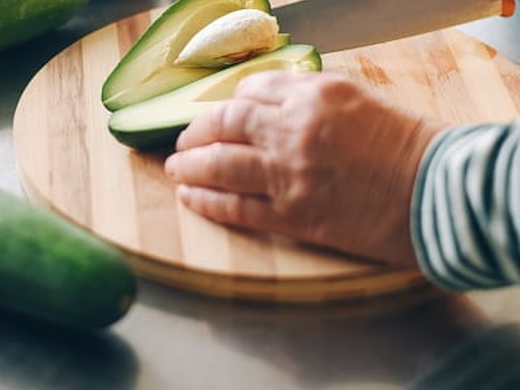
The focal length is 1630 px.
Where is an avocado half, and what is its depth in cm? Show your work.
Position in the image: (200, 98)
Edges: (114, 136), (312, 47)
Size in pixels = √((312 − 114)² + (136 − 47)²) = 217 px
Physical size ≈ 13.0 cm
Depth = focal length × physical size / size in pixels = 1630 × 13.0 / 217 = 97.6 cm
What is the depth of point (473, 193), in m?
0.85
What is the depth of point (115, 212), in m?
0.93
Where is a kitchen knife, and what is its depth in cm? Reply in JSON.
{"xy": [398, 6], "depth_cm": 105.4}
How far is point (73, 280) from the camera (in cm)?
84.9
